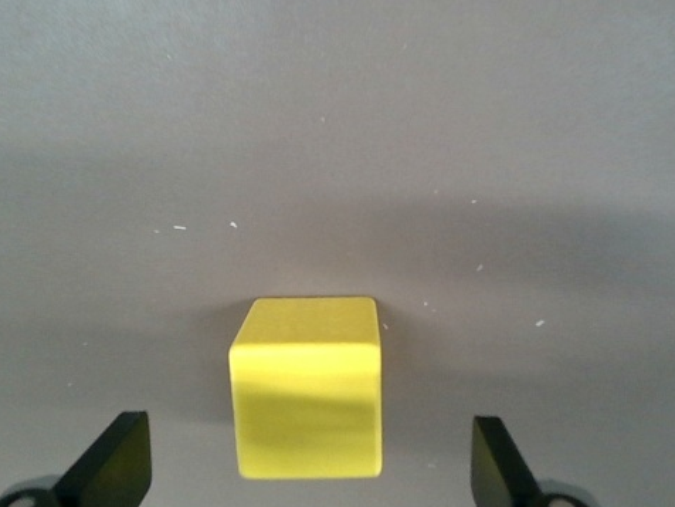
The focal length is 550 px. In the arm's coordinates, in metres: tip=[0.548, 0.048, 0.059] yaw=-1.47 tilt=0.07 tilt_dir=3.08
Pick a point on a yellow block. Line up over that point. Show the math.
Yellow block: at (308, 385)
Going straight down, the gripper lands at: (319, 405)
Error right in the picture ≈ -0.003 m
Error up in the picture ≈ 0.006 m
Picture right, in the arm's axes = (cos(yaw), sin(yaw)) = (cos(-1.47), sin(-1.47)) = (0.101, -0.995)
Picture up, in the arm's axes = (-sin(yaw), cos(yaw)) = (0.995, 0.101)
Move = error right × picture right + error up × picture up = -0.003 × (0.101, -0.995) + 0.006 × (0.995, 0.101) = (0.006, 0.004) m
New position = tip + move = (0.548, 0.048) + (0.006, 0.004) = (0.554, 0.052) m
Length of the move = √(0.006² + 0.004²) = 0.007 m
Already lined up (within 0.02 m)? 0.007 < 0.02, so yes
